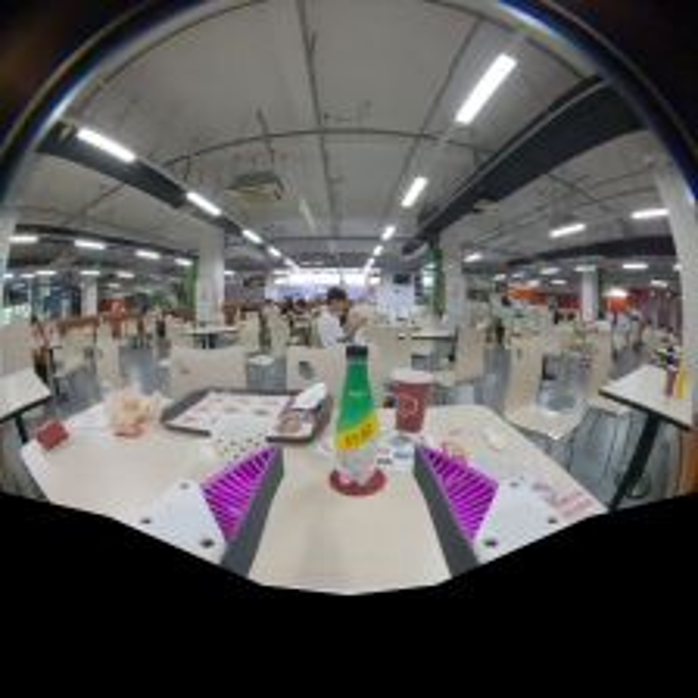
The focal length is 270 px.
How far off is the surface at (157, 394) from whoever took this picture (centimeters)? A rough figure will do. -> 56 cm from the camera.
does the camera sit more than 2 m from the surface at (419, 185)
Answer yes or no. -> yes
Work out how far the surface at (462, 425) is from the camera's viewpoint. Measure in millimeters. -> The surface at (462, 425) sits about 582 mm away.
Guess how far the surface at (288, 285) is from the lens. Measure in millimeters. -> The depth is 7626 mm.
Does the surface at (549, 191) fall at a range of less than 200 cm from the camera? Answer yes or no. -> no
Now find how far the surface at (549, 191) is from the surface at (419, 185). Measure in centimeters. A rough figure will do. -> I get 292 cm.
